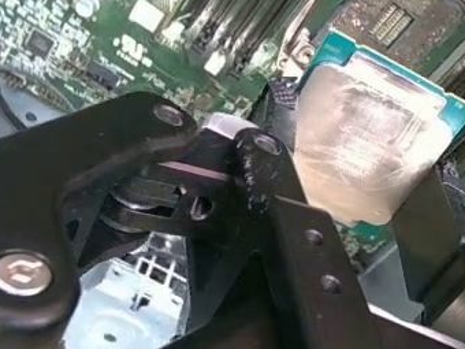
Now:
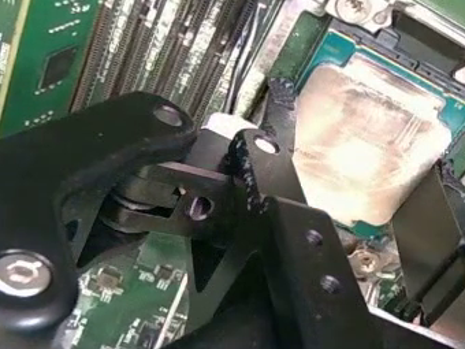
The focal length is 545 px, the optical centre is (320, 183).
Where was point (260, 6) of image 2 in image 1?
out of view
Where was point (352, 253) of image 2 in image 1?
hidden
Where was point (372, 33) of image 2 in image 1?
out of view
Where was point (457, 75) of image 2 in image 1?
out of view
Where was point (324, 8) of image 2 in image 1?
out of view
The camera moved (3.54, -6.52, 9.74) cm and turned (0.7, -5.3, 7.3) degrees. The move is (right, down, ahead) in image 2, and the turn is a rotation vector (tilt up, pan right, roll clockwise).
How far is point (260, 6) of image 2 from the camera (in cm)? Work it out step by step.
Match in image 1: out of view, so can't triangulate
Estimated depth ~ 13.6 cm
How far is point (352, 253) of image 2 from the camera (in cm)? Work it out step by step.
Match in image 1: hidden, so can't triangulate
Estimated depth ~ 17.4 cm
